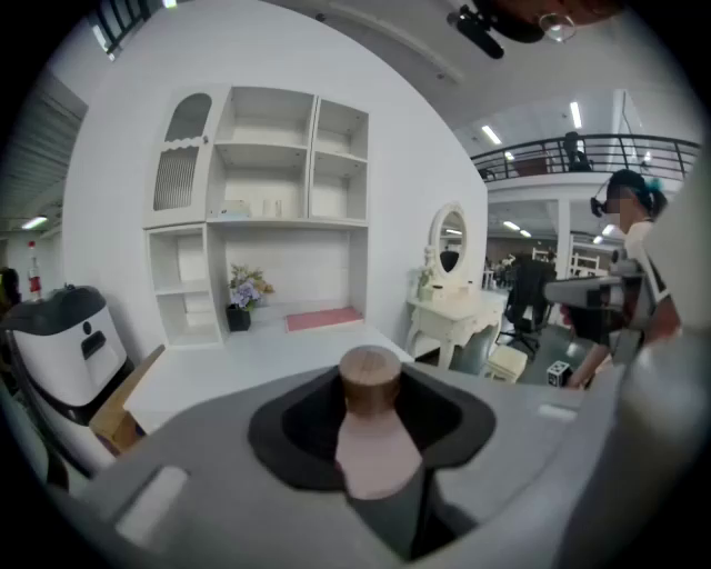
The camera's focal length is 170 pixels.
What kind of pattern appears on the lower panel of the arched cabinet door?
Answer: Vertical ribbing or stripes
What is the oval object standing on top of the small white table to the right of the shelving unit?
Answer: It is a mirror with a white decorative frame.
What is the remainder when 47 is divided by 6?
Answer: The remainder is 5.
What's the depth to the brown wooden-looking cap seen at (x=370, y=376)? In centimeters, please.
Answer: 9.0
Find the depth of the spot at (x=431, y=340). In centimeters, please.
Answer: 160.6
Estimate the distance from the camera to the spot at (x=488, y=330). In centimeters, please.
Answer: 165.2
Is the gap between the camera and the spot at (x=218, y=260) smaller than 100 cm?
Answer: Yep.
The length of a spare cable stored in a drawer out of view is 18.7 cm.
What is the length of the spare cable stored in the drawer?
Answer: 18.7 cm
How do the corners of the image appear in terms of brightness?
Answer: Dark, almost black
